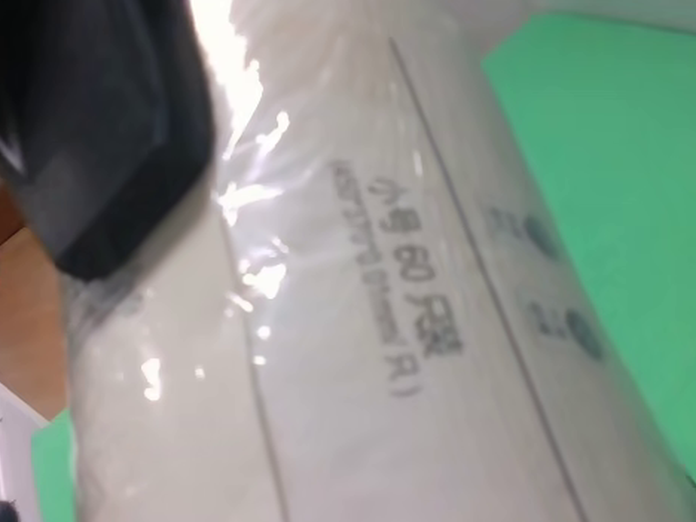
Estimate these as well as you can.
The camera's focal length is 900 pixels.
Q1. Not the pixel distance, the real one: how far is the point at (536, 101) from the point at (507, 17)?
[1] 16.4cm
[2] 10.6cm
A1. 1

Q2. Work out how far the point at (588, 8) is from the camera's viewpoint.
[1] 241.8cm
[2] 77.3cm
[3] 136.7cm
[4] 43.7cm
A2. 2

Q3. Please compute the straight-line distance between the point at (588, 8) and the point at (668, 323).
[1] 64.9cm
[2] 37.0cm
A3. 2

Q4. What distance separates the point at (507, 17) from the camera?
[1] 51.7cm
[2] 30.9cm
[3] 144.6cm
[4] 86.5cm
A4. 4

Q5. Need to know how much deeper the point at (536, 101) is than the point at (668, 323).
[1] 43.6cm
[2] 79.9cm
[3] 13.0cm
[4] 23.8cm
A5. 4

